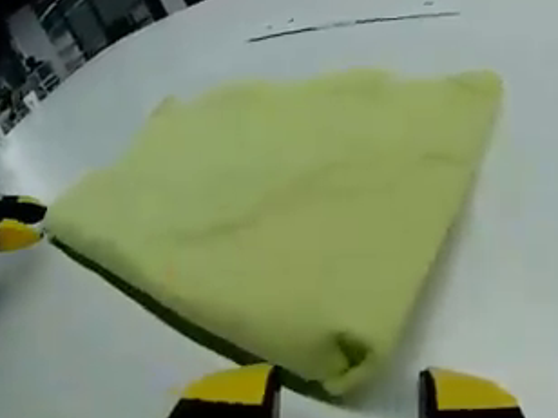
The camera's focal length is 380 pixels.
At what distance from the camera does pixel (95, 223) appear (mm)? 287 millimeters.
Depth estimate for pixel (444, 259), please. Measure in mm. 145 millimeters.
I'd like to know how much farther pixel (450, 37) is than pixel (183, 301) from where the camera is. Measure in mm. 105 millimeters.
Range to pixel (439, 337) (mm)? 123 millimeters.
